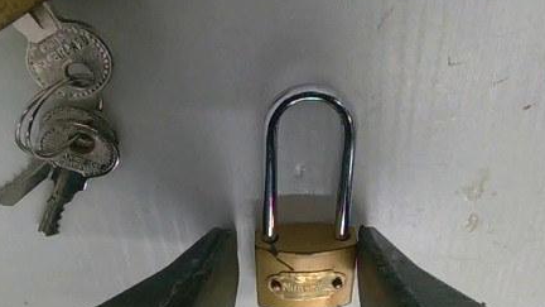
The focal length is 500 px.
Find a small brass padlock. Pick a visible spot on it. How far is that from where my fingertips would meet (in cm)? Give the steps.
Where the fingertips would meet: at (296, 235), depth ≈ 14.9 cm
Small brass padlock: at (304, 259), depth ≈ 14.0 cm
Forward = object depth - fingertip depth = 14.0 - 14.9 = -0.9 cm
Right of the fingertips ≈ 0.2 cm
Down from the fingertips ≈ 0.6 cm
Total distance = √(forward² + right² + down²) = √((-0.9)² + 0.2² + 0.6²) = 1.1 cm
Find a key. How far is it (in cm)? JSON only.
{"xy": [33, 176], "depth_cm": 13.2}
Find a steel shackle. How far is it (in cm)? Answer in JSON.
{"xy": [302, 94], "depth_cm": 12.4}
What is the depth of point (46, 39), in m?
0.104
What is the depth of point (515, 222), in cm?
15.4
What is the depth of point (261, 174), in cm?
13.8
